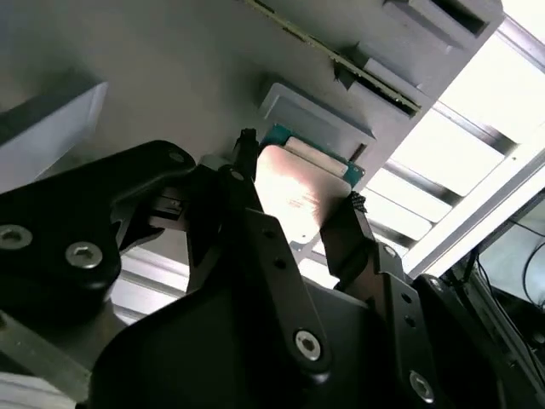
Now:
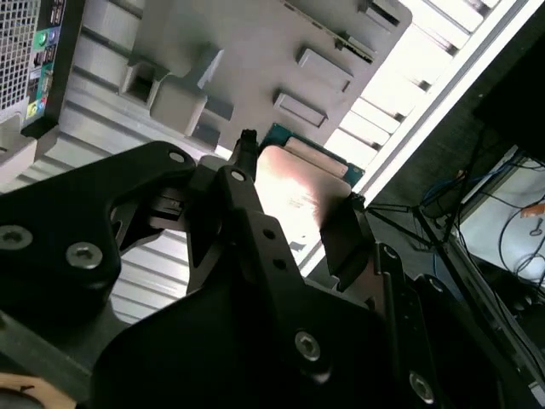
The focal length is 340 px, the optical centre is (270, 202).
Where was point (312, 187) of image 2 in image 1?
moved
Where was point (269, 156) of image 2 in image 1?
moved
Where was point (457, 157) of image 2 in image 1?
hidden
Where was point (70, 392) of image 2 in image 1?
on the gripper
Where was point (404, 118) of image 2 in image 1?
[459, 199]
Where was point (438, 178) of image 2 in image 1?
hidden
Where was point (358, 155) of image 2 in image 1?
hidden
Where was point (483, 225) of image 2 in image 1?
[506, 255]
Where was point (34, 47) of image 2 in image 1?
out of view
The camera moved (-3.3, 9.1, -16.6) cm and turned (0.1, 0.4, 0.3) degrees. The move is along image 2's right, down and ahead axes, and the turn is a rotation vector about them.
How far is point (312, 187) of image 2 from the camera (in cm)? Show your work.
Same point in image 1: it moved, so can't triangulate
Depth: about 14.0 cm
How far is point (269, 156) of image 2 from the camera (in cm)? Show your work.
Same point in image 1: it moved, so can't triangulate
Depth: about 13.2 cm
